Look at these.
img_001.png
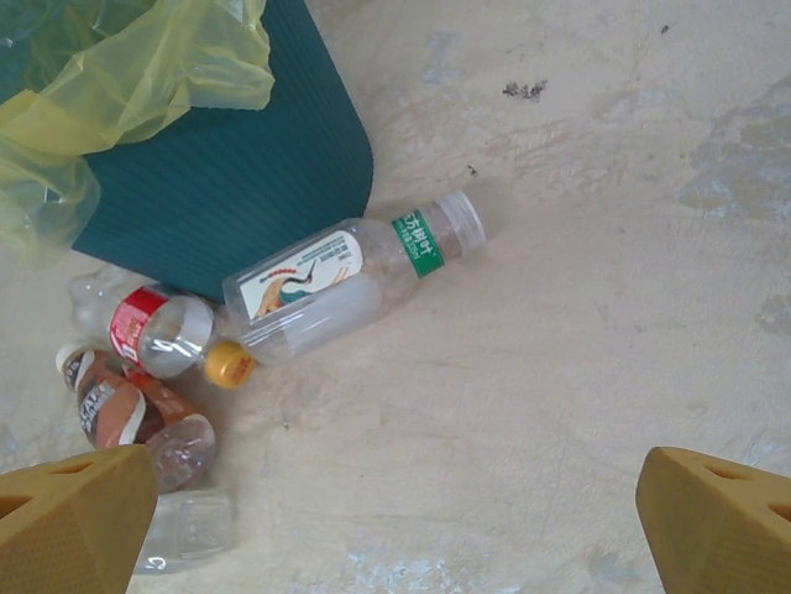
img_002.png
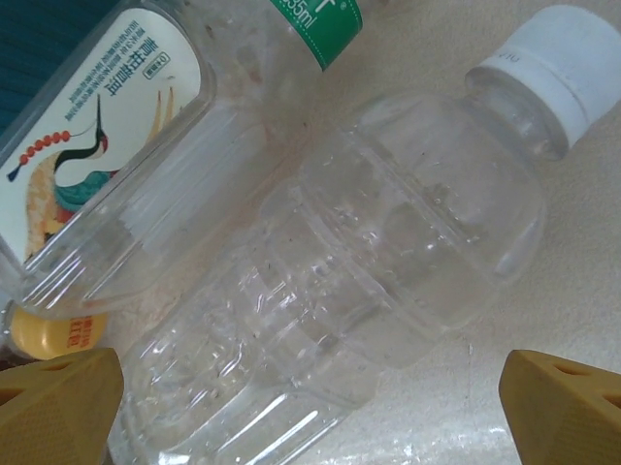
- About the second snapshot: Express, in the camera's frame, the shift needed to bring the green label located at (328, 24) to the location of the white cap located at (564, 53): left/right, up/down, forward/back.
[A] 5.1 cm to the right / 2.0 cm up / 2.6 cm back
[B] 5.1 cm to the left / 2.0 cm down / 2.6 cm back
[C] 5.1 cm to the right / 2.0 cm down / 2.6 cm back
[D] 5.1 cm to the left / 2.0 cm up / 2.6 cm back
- C
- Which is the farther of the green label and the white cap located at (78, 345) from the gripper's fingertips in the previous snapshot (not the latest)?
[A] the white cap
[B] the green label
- A
